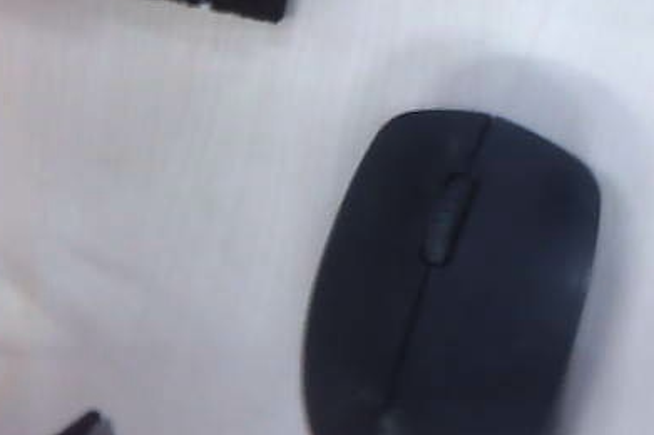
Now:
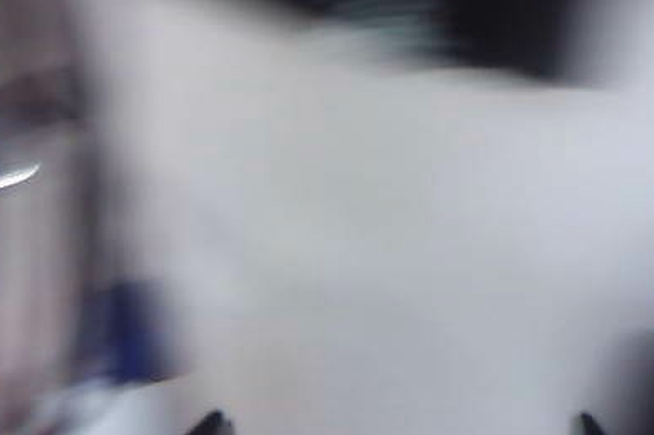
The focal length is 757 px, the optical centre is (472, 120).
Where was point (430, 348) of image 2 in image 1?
[149, 285]
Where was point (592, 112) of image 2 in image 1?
[266, 41]
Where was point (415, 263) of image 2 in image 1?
[128, 208]
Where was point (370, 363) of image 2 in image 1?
[94, 316]
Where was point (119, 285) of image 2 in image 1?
out of view
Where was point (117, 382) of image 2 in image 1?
out of view
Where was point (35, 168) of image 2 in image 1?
out of view
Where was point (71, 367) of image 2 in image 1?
out of view
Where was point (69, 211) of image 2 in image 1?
out of view
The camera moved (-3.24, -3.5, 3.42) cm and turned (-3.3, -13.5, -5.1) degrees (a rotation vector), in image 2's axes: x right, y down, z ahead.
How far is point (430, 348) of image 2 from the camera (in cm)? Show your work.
Match in image 1: (149, 285)
Lens distortion: small
Without the rotation = (149, 285) rotated by (3.3, 13.5, 5.1) degrees = (336, 211)
Shift in y = 211 - 348 = -137 px
Pixels from centre = 211 - 120 = 91 px
Depth = (focal length × move down - pixels from centre × move ahead) / shift = (757 × (-3.5) - 91 × 3.42) / (-137) = (-2649.5 - 311.22) / (-137) = -2960.72 / (-137) = 21.6 cm
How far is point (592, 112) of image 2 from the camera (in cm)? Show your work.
Match in image 1: (266, 41)
Lens distortion: small
Without the rotation = (266, 41) rotated by (3.3, 13.5, 5.1) degrees = (458, -10)
Shift in x = 458 - 592 = -134 px
Pixels from centre = 458 - 472 = -14 px
Depth = (focal length × move right - pixels from centre × move ahead) / shift = (757 × (-3.24) - (-14) × 3.42) / (-134) = (-2452.68 - (-47.88)) / (-134) = -2404.8 / (-134) = 17.9 cm
